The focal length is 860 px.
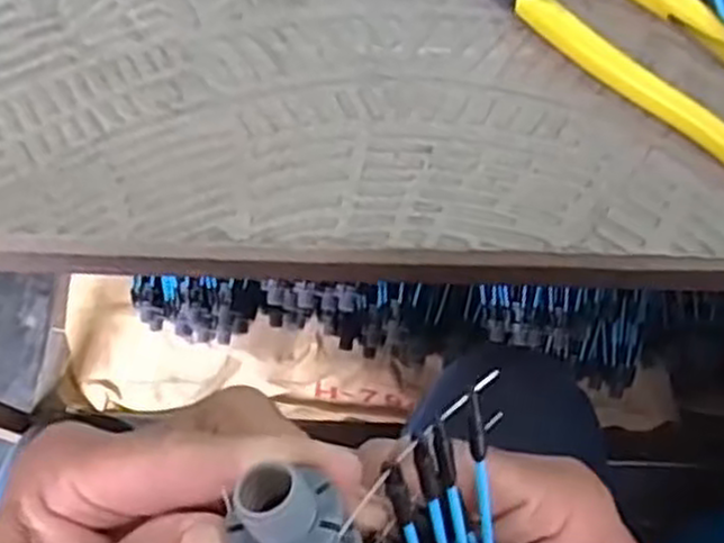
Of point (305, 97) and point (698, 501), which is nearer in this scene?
point (305, 97)

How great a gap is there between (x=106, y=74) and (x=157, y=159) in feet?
0.135

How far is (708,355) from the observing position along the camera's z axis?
0.798 meters

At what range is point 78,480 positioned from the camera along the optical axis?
7.98 inches

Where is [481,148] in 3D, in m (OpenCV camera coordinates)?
(0.044, -0.044, 0.313)

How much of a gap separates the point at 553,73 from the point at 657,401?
64.7 centimetres

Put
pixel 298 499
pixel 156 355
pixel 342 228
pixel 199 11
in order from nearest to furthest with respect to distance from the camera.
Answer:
pixel 298 499
pixel 342 228
pixel 199 11
pixel 156 355

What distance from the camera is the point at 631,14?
0.328 metres

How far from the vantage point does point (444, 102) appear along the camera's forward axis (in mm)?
321

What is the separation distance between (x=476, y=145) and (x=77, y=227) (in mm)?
144

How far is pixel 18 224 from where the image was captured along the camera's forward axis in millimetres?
313

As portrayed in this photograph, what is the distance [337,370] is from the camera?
2.907 ft

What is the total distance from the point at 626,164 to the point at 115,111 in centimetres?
18.7

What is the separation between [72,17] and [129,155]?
64mm

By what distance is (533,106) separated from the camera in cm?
31.8

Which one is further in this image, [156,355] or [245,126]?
[156,355]

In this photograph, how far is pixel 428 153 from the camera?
1.030 ft

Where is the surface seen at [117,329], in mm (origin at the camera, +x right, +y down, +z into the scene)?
(-256, 63, 923)

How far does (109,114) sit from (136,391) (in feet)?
2.100

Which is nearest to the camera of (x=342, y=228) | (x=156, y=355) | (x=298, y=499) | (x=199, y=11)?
(x=298, y=499)

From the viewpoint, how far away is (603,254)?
0.974 ft

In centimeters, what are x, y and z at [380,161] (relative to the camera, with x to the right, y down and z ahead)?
(0.7, -4.0, 31.4)

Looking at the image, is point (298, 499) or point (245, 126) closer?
point (298, 499)
